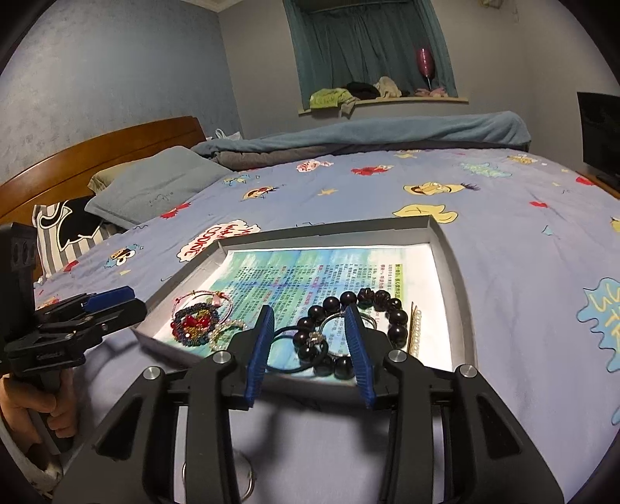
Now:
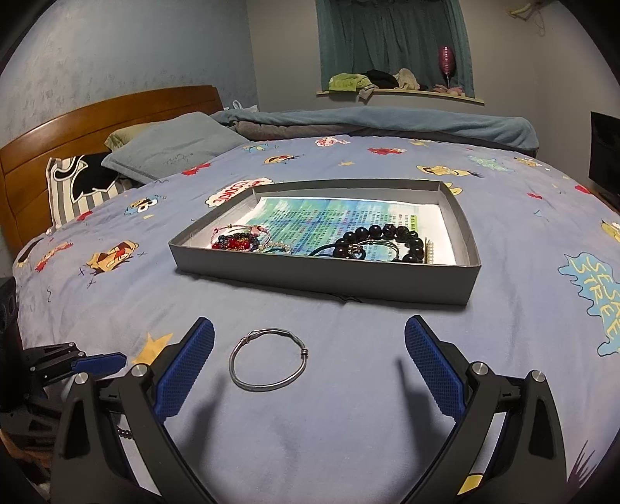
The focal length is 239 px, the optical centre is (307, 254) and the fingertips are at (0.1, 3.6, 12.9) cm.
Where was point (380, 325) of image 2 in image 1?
[343, 450]
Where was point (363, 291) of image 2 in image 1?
[324, 399]
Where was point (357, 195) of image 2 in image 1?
[333, 242]
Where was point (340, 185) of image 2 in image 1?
[313, 232]
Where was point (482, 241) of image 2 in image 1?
[487, 294]
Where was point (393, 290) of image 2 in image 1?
[358, 405]
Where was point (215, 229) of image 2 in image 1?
[177, 298]
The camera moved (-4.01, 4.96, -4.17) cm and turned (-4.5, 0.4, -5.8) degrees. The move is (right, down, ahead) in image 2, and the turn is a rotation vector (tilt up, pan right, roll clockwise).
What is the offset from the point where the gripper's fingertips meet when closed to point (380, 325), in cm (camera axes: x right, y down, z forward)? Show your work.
Same point in image 1: (343, 450)
Lens distortion: too large to triangulate
Depth: about 14.5 cm
Right of the camera: about 4.8 cm
Down from the camera: about 4.6 cm
From the fingertips = (right, down, depth) - fingertips = (4.8, 4.6, 14.5) - (0.1, 3.6, 12.9) = (4.7, 1.0, 1.6) cm
Would closing now pinch that exact spot? maybe
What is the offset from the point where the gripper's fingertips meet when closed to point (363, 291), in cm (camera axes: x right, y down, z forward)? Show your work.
Same point in image 1: (324, 399)
Lens distortion: too large to triangulate
Depth: about 16.7 cm
Right of the camera = (x - centre x) * depth / focal length = (363 - 307) * 16.7 / 239 = 3.9 cm
Down from the camera = (y - centre y) * depth / focal length = (291 - 254) * 16.7 / 239 = 2.6 cm
From the fingertips = (right, down, depth) - fingertips = (3.9, 2.6, 16.7) - (0.1, 3.6, 12.9) = (3.8, -1.0, 3.8) cm
Would closing now pinch that exact spot? no
